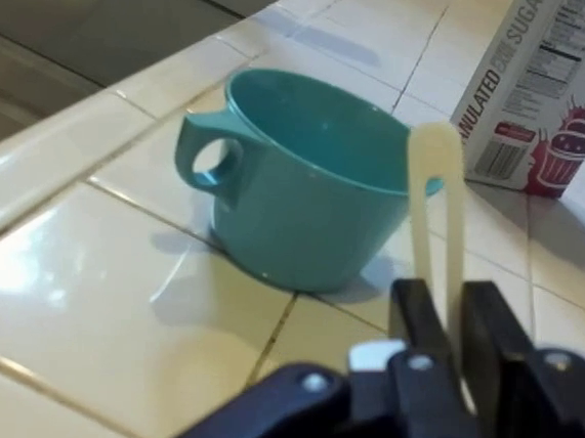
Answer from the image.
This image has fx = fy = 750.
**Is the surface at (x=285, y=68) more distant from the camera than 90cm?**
No.

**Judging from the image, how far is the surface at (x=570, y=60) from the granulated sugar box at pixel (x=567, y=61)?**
0.2cm.

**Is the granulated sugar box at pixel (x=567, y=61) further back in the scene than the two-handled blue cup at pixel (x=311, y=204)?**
Yes.

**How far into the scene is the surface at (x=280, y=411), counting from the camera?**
11.1cm.

